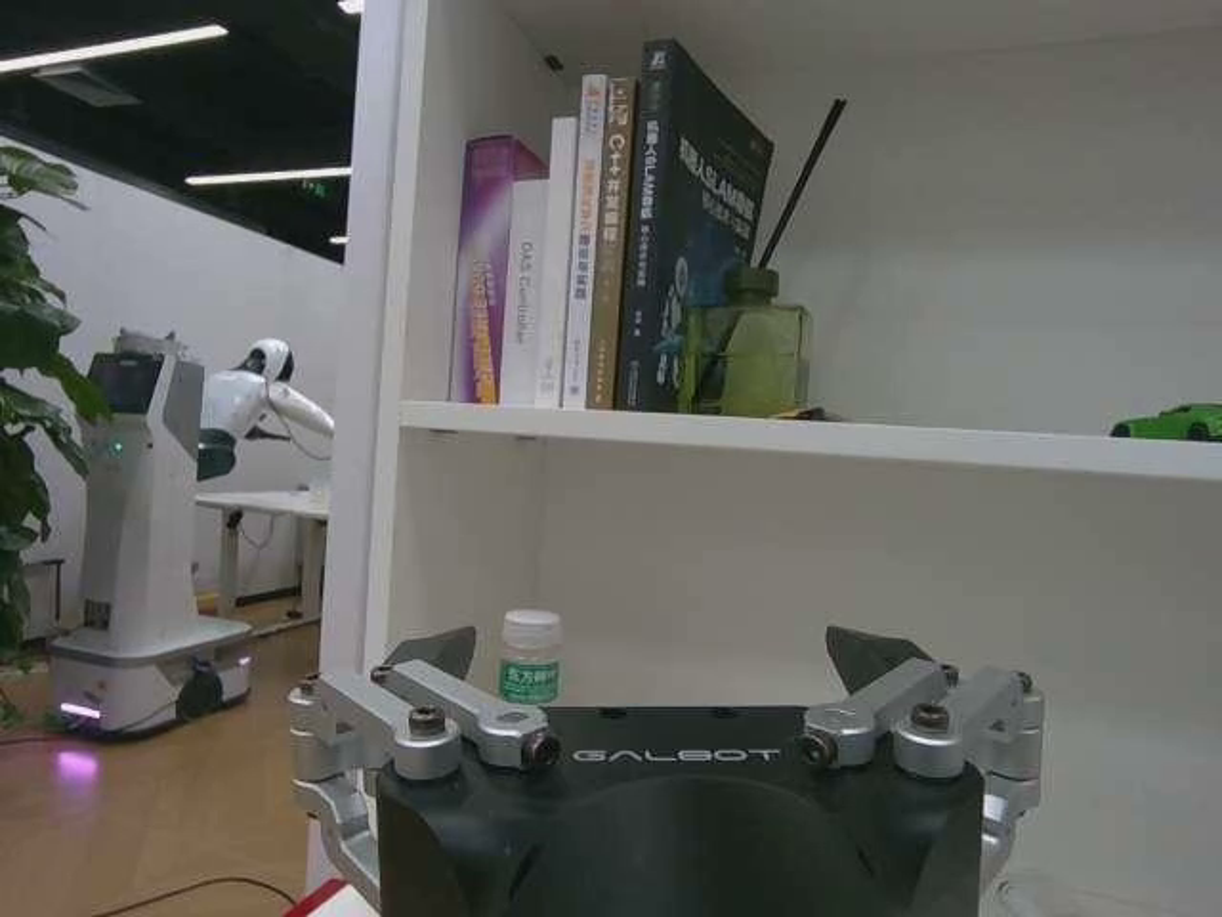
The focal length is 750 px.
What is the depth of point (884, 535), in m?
0.634
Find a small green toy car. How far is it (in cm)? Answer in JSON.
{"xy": [1190, 421], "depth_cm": 40.6}
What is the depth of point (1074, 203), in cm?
58.8
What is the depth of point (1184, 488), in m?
0.563
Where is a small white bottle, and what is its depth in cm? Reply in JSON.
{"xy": [531, 635], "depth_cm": 50.7}
